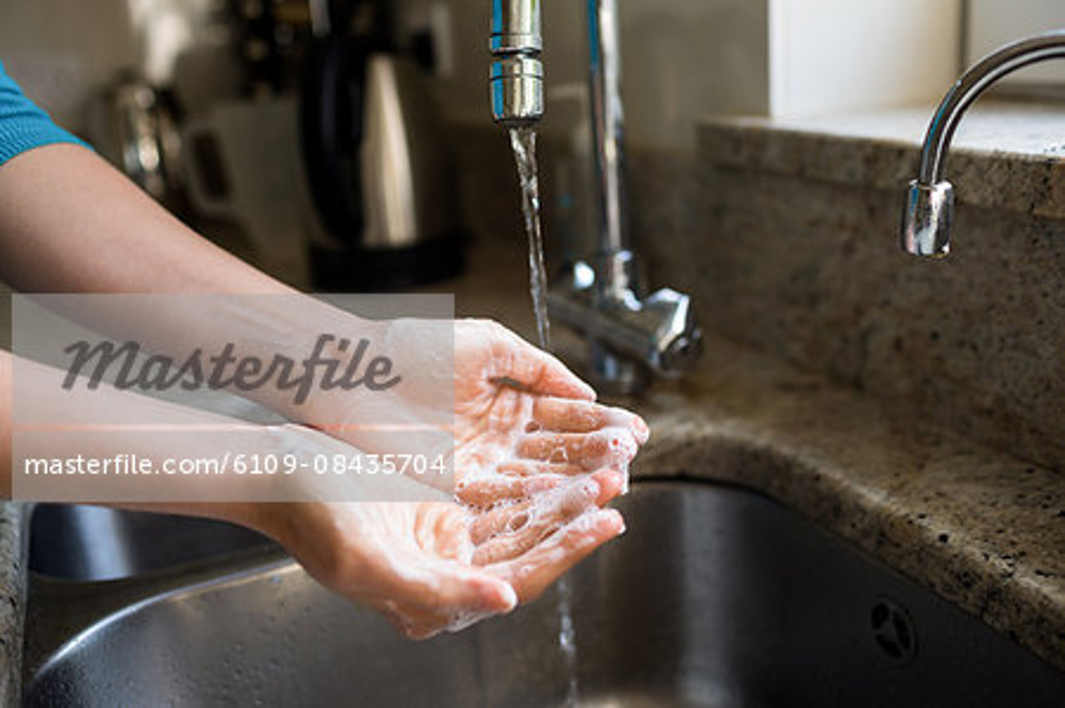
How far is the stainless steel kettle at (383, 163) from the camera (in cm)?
124.8
